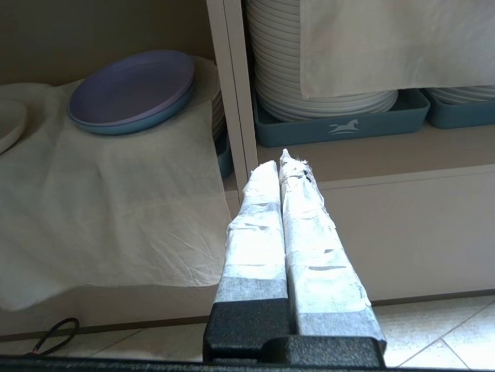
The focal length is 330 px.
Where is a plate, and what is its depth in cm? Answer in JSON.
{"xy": [138, 86], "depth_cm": 51.9}
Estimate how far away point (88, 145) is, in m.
0.448
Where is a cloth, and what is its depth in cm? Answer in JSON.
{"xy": [91, 210], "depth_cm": 45.8}
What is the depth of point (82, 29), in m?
0.607
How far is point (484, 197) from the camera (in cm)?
48.0
